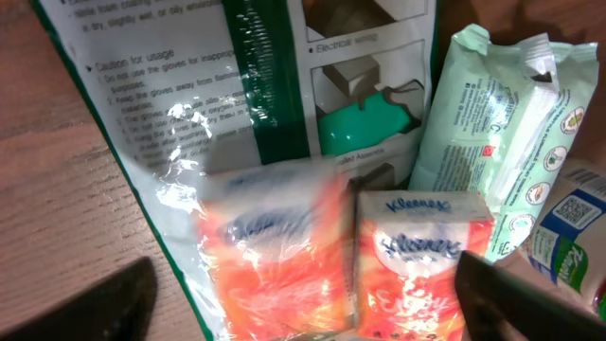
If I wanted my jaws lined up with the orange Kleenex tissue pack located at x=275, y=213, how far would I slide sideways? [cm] Left 0.8 cm
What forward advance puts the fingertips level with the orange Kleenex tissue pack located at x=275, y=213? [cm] 1.7 cm
